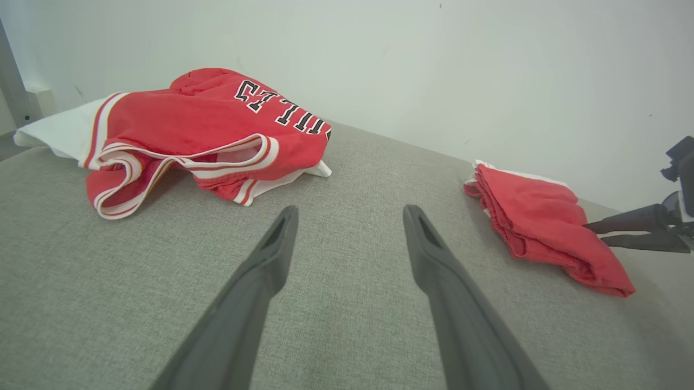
Query: Tell me how far into the scene the spot at pixel (314, 104) sits, measured from the camera. Use inches.
Result: 25.8 in
Query: Is the distance from the camera to the spot at pixel (495, 233) greater than the distance to the spot at pixel (186, 324)? Reply YES or NO.
Result: YES
Query: please estimate depth for the spot at pixel (527, 139)
Use inches.
Result: 25.4 in
